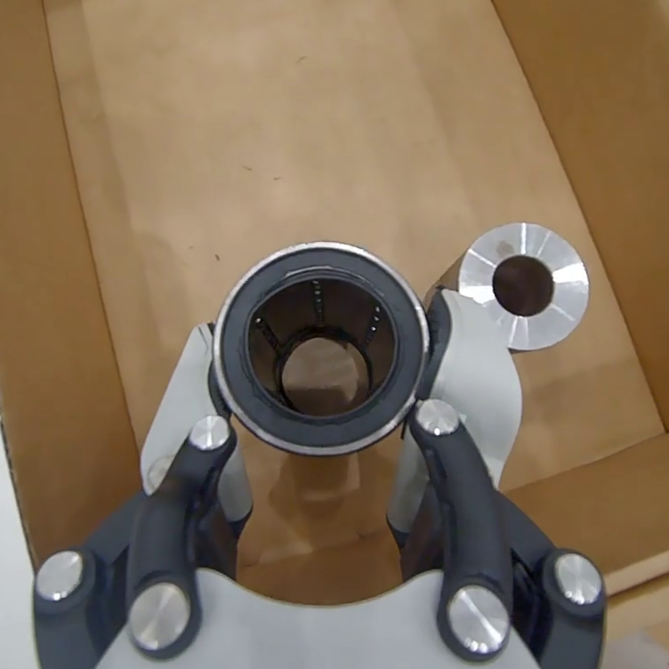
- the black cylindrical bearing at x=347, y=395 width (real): 5 centimeters
